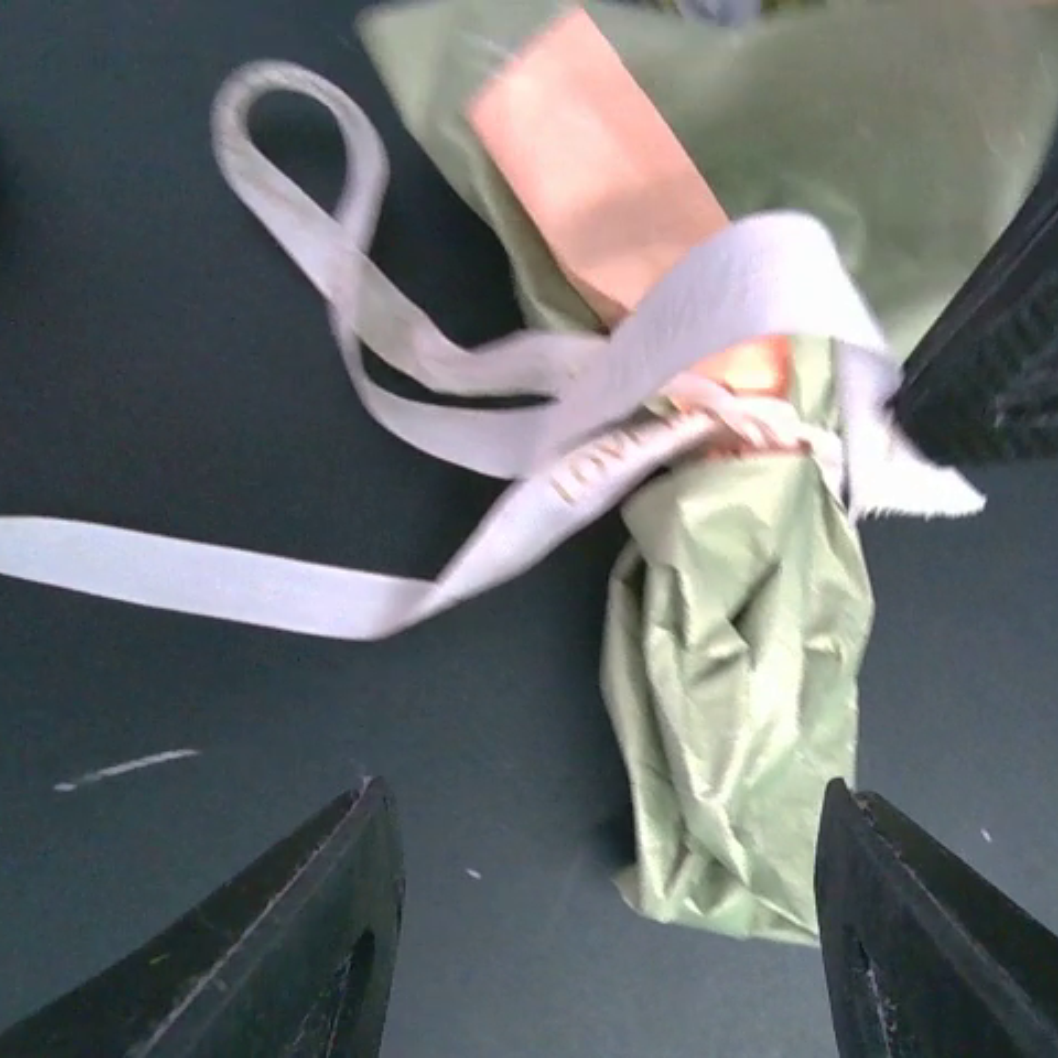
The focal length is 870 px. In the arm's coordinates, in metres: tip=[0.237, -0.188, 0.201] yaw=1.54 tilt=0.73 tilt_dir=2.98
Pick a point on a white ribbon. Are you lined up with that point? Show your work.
White ribbon: at (770, 276)
Spot straight below the gripper: (540, 797)
Offset right in the image ≈ 0.030 m
Offset up in the image ≈ 0.089 m
Image right, in the arm's axes = (cos(yaw), sin(yaw)) = (cos(1.54), sin(1.54)) = (0.031, 1.000)
Image up, in the arm's axes = (-sin(yaw), cos(yaw)) = (-1.000, 0.031)
Move = offset right · image right + offset up · image up = 0.030 · (0.031, 1.000) + 0.089 · (-1.000, 0.031) = (-0.088, 0.033) m
Target = tip + move = (0.237, -0.188) + (-0.088, 0.033) = (0.149, -0.155) m
Length of the move = √((-0.088)² + 0.033²) = 0.094 m
Lined up (within 0.02 m)? 0.094 ≥ 0.02, so no
